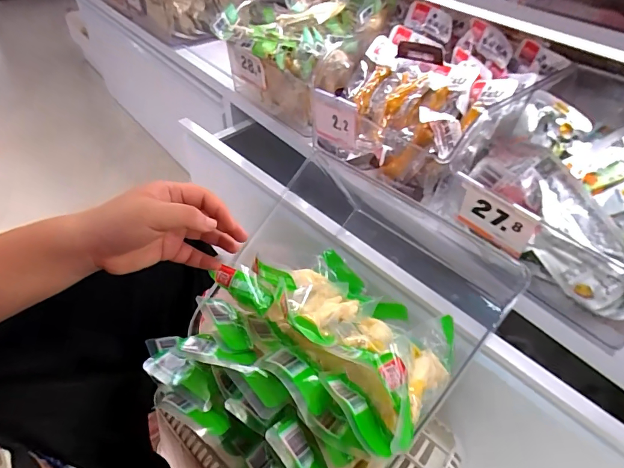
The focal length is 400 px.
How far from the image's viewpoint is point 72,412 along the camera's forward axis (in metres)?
0.374

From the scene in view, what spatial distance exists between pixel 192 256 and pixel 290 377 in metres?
0.143

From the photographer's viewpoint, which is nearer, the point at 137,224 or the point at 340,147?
the point at 137,224

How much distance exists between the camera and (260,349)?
37.5 centimetres

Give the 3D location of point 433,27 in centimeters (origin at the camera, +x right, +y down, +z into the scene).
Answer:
(18.3, -31.1, 60.0)

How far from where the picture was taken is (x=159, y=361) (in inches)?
15.64

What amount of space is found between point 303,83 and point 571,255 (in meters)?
0.419

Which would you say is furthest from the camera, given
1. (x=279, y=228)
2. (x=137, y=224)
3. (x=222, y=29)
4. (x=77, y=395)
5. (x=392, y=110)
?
(x=222, y=29)

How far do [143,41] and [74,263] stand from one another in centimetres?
93.3

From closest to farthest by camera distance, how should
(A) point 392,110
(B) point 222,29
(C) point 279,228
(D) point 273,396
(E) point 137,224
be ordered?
1. (E) point 137,224
2. (D) point 273,396
3. (A) point 392,110
4. (C) point 279,228
5. (B) point 222,29

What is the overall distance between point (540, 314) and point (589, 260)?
0.261 feet

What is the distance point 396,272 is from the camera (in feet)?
1.692

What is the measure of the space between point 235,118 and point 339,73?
26.3 centimetres

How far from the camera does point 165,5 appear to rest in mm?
917

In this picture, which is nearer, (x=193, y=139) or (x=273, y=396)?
(x=273, y=396)

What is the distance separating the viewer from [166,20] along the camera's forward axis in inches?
37.51

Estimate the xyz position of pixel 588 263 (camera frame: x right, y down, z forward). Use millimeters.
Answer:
(272, 29, 391)

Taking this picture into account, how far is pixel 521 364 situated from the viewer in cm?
42.6

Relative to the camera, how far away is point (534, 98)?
1.552 feet

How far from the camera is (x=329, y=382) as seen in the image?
33.1cm

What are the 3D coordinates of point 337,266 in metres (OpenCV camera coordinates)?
(0.034, 0.043, 0.534)

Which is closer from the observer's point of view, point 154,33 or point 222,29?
point 222,29

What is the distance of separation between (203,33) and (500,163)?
0.796 m
